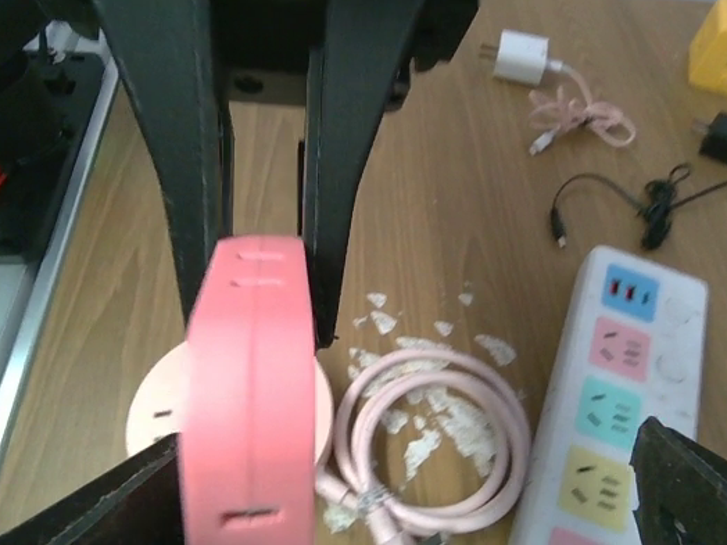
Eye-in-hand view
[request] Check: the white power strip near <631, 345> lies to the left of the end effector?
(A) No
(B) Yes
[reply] (A) No
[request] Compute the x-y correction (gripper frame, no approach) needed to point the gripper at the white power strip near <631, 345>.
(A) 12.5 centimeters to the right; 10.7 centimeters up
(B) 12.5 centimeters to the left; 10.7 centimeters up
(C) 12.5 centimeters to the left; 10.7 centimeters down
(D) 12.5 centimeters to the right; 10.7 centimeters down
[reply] (D) 12.5 centimeters to the right; 10.7 centimeters down
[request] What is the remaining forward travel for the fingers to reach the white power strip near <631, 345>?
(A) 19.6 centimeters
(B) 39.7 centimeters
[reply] (A) 19.6 centimeters
